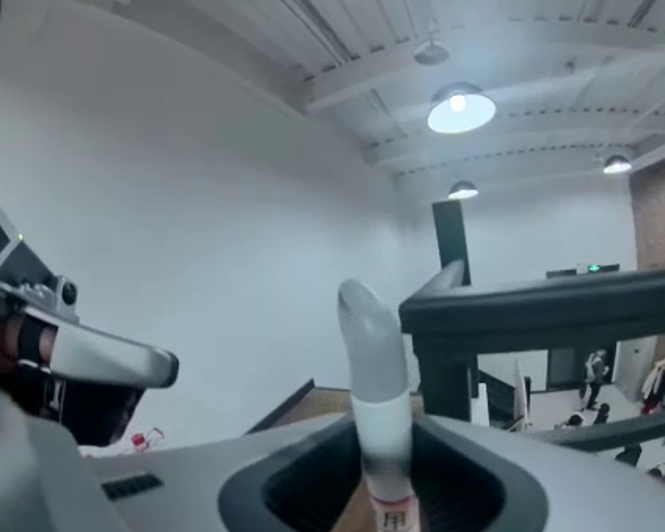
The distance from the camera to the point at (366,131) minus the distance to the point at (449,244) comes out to 238 centimetres.
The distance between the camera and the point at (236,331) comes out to 164 centimetres.
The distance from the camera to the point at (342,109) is 294 centimetres.
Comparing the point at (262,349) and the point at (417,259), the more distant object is the point at (417,259).
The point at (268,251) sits 201 centimetres from the camera.
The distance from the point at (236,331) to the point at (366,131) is 341 centimetres.
